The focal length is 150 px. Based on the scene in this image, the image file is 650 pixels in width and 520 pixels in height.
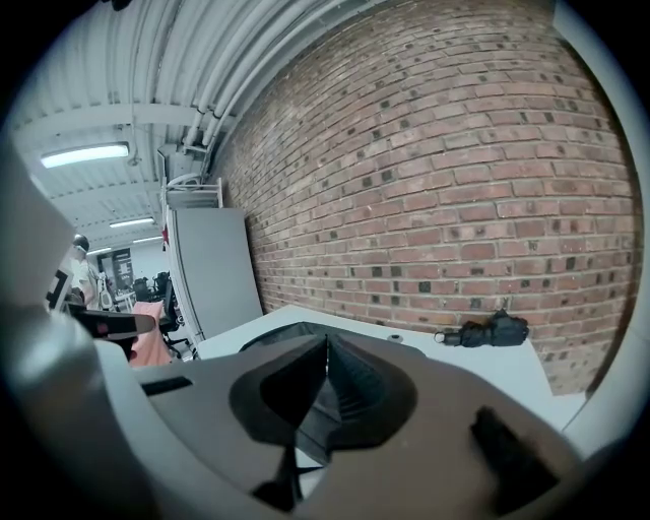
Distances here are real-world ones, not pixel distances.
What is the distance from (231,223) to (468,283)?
1.379m

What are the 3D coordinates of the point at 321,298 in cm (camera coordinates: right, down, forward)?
(-4.0, 20.7, 81.3)

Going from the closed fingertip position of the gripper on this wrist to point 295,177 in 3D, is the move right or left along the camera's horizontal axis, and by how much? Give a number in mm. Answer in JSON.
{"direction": "left", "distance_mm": 178}

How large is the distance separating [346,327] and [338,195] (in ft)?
1.897

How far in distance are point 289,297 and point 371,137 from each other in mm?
982

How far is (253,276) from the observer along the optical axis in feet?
3.765

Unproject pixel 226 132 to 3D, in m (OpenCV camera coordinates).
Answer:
(-1.236, -1.547, 1.338)

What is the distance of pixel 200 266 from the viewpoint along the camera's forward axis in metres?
0.833

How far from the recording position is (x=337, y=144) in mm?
580

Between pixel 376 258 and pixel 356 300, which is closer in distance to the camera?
pixel 376 258

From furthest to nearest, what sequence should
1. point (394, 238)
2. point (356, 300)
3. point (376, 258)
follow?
point (356, 300)
point (376, 258)
point (394, 238)

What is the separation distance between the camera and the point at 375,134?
476 millimetres

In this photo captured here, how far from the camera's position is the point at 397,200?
49.1cm

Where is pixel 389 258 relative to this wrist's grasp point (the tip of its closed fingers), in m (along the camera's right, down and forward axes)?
(0.233, -0.058, 0.444)

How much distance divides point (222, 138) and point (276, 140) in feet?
4.694

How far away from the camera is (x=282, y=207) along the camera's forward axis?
0.878m

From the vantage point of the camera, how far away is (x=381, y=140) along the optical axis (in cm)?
47.0

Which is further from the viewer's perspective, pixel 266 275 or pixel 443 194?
pixel 266 275

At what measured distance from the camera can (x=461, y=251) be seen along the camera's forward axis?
39.4 centimetres

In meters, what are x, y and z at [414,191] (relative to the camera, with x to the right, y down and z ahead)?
(0.287, -0.228, 0.448)

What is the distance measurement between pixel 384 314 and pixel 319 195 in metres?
0.608

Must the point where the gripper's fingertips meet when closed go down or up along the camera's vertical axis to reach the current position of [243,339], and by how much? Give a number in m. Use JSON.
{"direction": "down", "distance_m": 0.324}

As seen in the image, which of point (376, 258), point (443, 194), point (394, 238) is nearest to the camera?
point (443, 194)

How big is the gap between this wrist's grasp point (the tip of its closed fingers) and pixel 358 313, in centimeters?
62.6

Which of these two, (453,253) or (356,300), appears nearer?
(453,253)

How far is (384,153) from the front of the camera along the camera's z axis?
47.8 centimetres

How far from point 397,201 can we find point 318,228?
383mm
